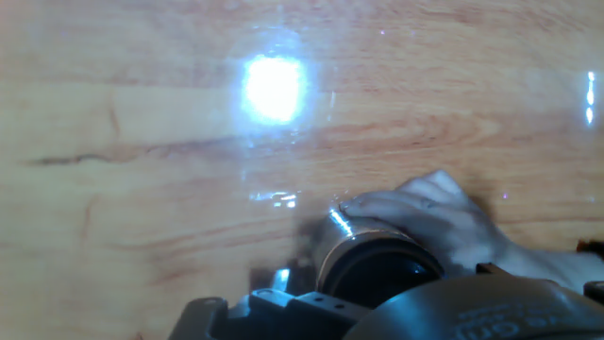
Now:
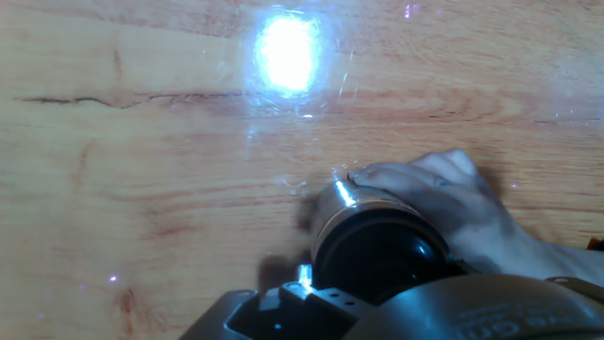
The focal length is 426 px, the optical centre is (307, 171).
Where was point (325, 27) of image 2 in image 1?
[306, 71]
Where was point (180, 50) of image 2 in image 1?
[173, 103]
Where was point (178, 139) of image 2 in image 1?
[177, 186]
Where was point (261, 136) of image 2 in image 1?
[256, 176]
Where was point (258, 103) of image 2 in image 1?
[250, 145]
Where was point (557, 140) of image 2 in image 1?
[534, 154]
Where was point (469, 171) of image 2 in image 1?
[453, 191]
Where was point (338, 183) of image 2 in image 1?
[333, 215]
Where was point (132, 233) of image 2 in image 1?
[139, 281]
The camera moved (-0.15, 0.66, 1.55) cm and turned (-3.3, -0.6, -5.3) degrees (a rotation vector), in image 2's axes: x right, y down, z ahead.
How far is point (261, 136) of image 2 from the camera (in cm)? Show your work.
In image 1: (256, 176)
Lens distortion: small
Without the rotation = (256, 176) rotated by (3.3, 0.6, 5.3) degrees = (261, 147)
Parallax in y = 147 - 136 = 11 px
Pixels from centre = 147 - 171 = -24 px
Depth = (focal length × move down - pixels from centre × move ahead) / parallax = (426 × 0.66 - (-24) × 1.55) / 11 = (281.16 - (-37.2)) / 11 = 318.36 / 11 = 28.9 cm
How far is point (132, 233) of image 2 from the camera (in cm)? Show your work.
In image 1: (139, 281)
Lens distortion: small
Without the rotation = (139, 281) rotated by (3.3, 0.6, 5.3) degrees = (138, 239)
Parallax in x = 138 - 132 = 6 px, too small to triangulate
Depth ≈ 30.2 cm
